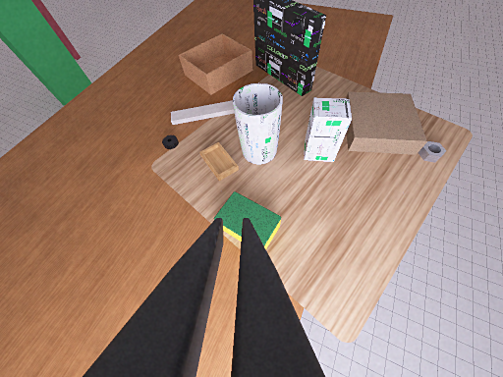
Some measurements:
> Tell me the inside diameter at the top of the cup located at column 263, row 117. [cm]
7
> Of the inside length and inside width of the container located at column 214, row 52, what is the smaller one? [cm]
11
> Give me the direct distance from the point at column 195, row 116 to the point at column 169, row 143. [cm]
9
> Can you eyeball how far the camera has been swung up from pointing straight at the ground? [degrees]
31
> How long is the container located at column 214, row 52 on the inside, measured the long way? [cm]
13
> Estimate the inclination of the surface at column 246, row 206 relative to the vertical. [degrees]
90
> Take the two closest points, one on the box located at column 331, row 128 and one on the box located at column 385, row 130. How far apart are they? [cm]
3
